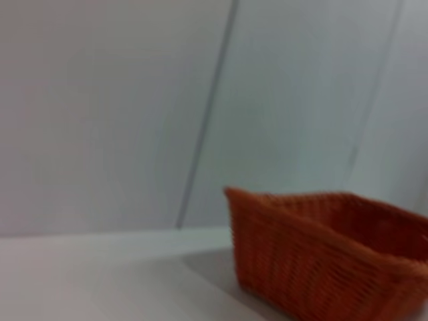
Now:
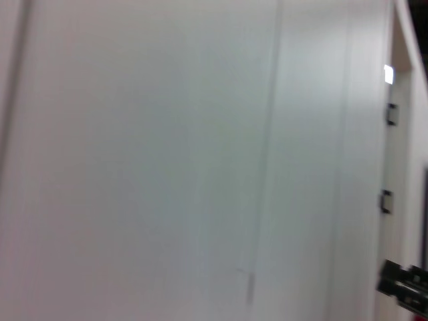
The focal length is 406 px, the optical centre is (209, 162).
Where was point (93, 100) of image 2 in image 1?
[285, 44]
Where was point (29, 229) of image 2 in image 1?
[248, 115]
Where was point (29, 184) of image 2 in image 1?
[250, 91]
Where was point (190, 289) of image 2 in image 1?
[330, 170]
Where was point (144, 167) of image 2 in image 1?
[309, 87]
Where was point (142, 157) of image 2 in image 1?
[309, 80]
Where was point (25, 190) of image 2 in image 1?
[247, 94]
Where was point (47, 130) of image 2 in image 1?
[260, 61]
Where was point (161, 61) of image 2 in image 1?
[328, 16]
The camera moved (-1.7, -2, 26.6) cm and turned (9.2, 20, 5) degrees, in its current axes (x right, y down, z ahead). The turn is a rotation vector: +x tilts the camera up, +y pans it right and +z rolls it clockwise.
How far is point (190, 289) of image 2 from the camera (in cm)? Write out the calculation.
Same point in image 1: (330, 170)
Lens distortion: small
With the camera's turn undone = (330, 170) rotated by (-9.2, -20, -5) degrees = (188, 231)
Disparity in y = 231 - 289 = -58 px
Pixels from centre = 231 - 162 = 69 px
Depth = (focal length * move down - pixels from centre * move ahead) / disparity = (406 * (-2) - 69 * 26.6) / (-58) = (-812 - 1835.4) / (-58) = -2647.4 / (-58) = 45.6 cm
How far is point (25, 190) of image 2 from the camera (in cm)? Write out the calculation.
Same point in image 1: (247, 94)
Lens distortion: small
With the camera's turn undone = (247, 94) rotated by (-9.2, -20, -5) degrees = (100, 163)
Disparity in x = 100 - 25 = 75 px
Pixels from centre = 100 - 209 = -109 px
Depth = (focal length * move right - pixels from centre * move ahead) / disparity = (406 * (-1.7) - (-109) * 26.6) / 75 = (-690.2 - (-2899.4)) / 75 = 2209.2 / 75 = 29.5 cm
